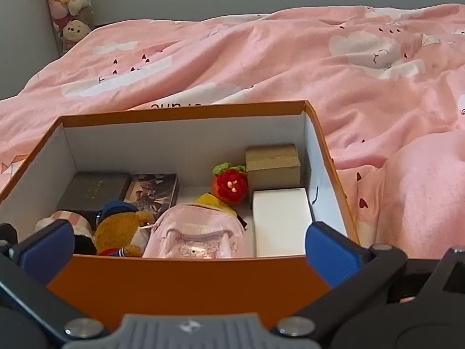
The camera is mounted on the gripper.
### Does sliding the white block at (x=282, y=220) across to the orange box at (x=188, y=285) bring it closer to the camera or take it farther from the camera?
closer

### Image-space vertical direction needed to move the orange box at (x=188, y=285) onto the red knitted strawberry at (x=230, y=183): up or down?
up

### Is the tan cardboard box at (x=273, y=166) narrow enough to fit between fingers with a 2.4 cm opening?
no

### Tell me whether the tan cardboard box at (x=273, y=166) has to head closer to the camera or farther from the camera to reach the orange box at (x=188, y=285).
closer

